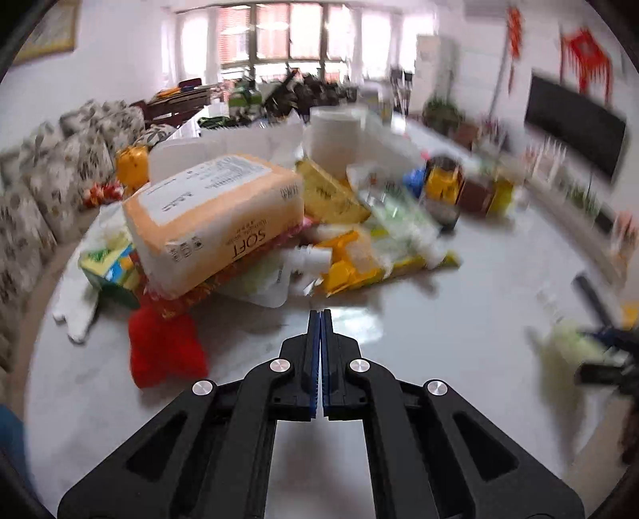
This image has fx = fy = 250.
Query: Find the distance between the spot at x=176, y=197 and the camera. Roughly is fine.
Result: Its depth is about 0.13 m.
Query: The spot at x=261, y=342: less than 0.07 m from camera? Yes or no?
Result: no
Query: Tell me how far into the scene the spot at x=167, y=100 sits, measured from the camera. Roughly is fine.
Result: Depth: 1.95 m.
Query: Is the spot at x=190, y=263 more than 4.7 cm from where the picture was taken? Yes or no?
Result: yes
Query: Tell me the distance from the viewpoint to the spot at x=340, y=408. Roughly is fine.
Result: Roughly 0.06 m from the viewpoint.
